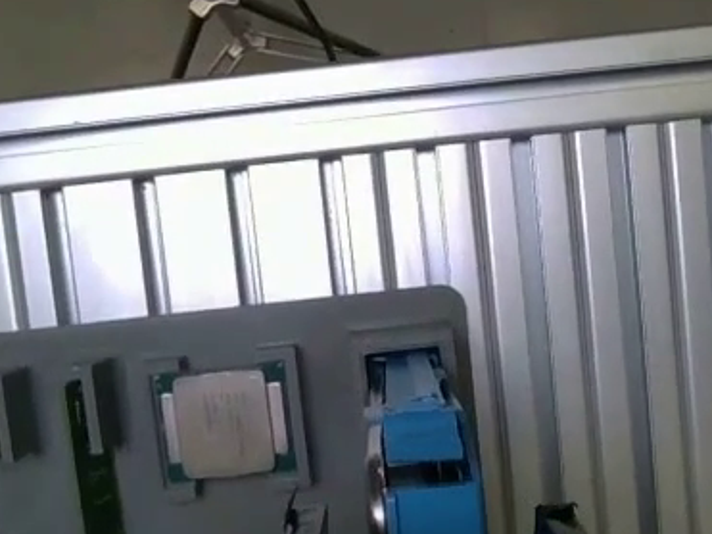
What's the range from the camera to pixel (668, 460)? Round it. 13 inches.
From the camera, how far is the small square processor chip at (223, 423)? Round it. 12 inches.
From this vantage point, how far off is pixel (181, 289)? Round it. 13 inches.
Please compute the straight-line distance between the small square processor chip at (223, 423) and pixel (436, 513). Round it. 6 inches.
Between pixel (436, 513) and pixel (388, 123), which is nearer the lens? Pixel (436, 513).
